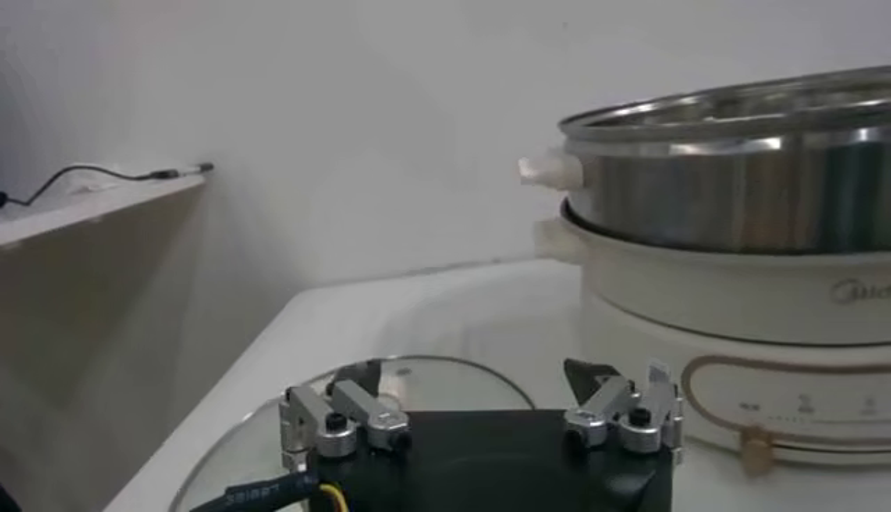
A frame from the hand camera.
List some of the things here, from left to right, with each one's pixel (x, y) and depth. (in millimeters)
white shelf: [18, 224], 426 mm
glass pot lid: [251, 451], 385 mm
white electric cooker: [732, 241], 252 mm
stainless steel steamer pot: [802, 164], 223 mm

